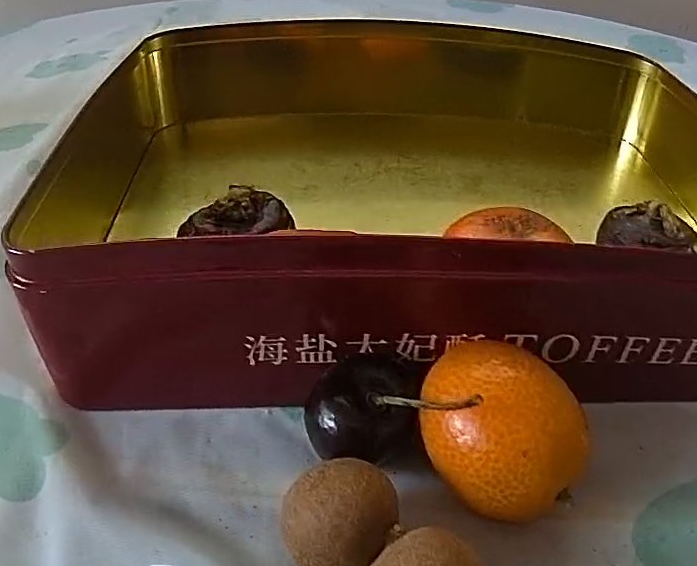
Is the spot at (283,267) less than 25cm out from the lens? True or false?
true
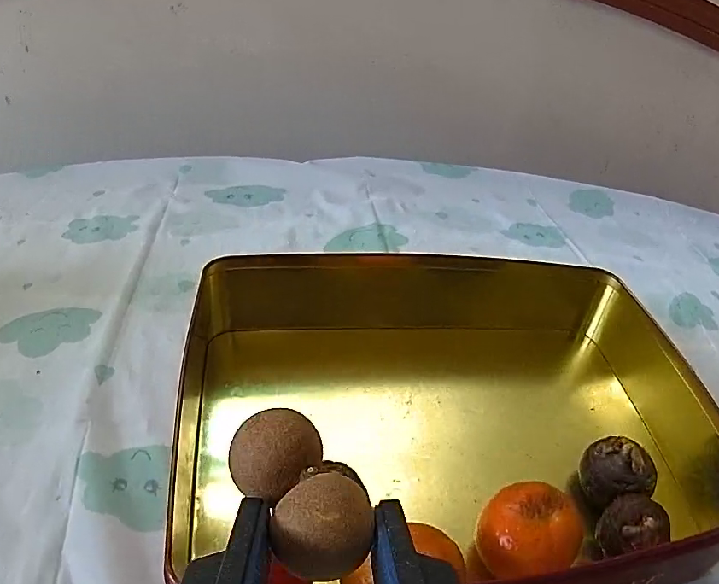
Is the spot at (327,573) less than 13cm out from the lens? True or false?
true
